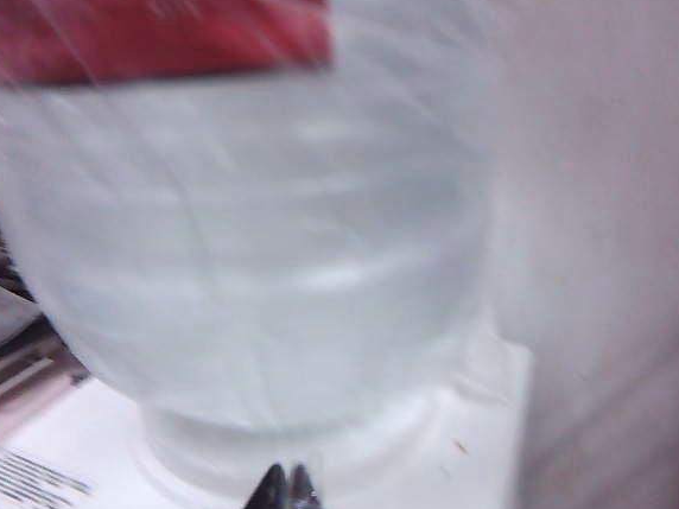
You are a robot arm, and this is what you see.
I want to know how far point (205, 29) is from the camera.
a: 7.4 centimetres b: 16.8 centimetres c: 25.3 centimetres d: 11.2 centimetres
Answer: b: 16.8 centimetres
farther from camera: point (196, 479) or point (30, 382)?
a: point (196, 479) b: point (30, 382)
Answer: b: point (30, 382)
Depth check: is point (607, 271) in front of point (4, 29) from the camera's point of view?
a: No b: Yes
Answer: a: No
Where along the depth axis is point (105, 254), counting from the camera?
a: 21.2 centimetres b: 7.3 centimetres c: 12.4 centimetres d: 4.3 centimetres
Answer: a: 21.2 centimetres
